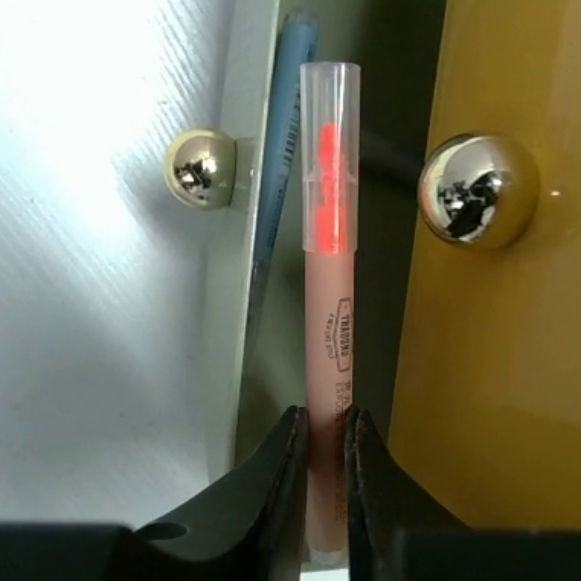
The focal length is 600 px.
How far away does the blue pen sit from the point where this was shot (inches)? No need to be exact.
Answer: 6
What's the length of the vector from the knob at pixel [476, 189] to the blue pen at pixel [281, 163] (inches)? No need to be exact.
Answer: 2
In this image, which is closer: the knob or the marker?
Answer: knob
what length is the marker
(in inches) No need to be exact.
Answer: 5
